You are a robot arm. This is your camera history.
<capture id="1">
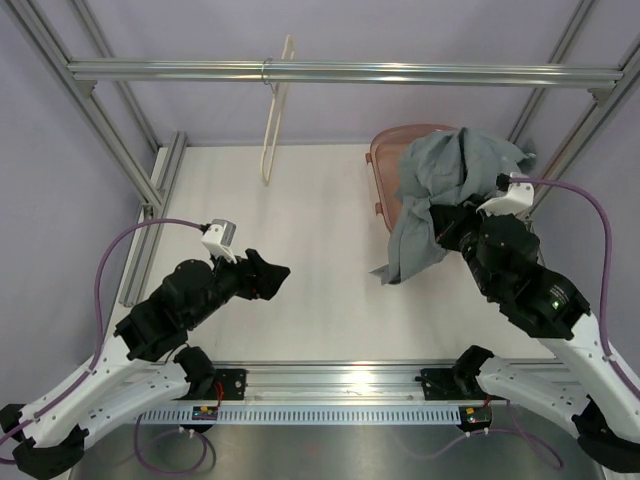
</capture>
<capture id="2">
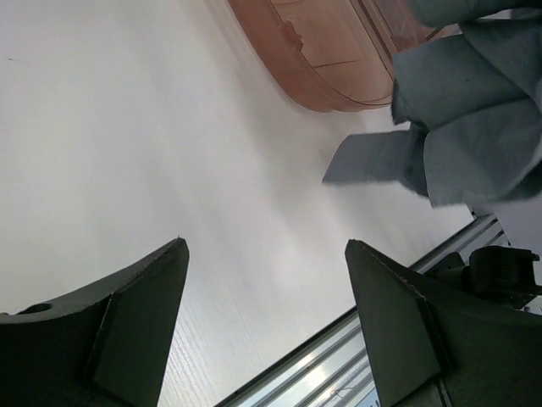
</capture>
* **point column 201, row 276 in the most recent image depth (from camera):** 37.7cm
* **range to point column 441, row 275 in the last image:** 53.6cm
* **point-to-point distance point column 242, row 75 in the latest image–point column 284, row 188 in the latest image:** 19.2cm
